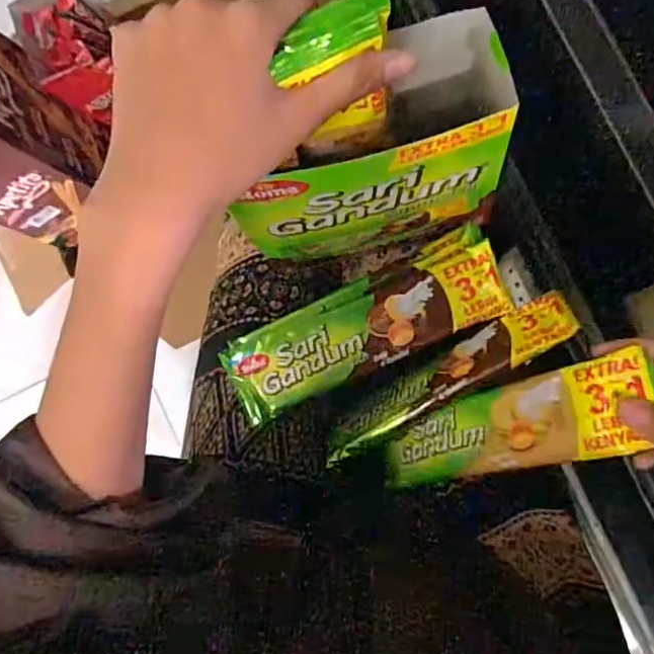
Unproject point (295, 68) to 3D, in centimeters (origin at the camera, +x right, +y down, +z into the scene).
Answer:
(-1.3, -11.3, 25.6)

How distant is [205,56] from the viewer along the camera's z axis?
0.785ft

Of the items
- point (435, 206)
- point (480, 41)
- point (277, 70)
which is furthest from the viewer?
point (435, 206)

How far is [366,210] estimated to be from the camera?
34.5 centimetres

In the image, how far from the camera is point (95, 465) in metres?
0.267

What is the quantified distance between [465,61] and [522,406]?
195mm

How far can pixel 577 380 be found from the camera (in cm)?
30.5

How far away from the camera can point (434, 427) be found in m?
0.375

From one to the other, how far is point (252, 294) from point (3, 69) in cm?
34.8

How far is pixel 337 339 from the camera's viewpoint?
0.376 meters

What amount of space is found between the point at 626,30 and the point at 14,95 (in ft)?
1.908

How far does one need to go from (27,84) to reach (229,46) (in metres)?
0.440

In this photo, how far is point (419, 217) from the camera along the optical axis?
0.380 meters

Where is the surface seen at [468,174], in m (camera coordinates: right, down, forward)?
(0.083, -0.088, 0.332)

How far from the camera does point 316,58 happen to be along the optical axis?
10.09 inches

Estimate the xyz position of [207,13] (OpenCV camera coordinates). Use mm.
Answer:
(-48, -128, 242)

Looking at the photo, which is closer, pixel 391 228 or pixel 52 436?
pixel 52 436

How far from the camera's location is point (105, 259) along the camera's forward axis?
0.816 ft

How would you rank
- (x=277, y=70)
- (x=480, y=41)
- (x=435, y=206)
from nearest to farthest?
(x=277, y=70)
(x=480, y=41)
(x=435, y=206)

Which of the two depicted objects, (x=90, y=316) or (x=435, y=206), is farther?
(x=435, y=206)

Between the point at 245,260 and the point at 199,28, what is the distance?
0.222 metres

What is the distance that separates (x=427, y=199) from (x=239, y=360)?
0.156 m

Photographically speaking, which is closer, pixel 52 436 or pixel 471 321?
pixel 52 436
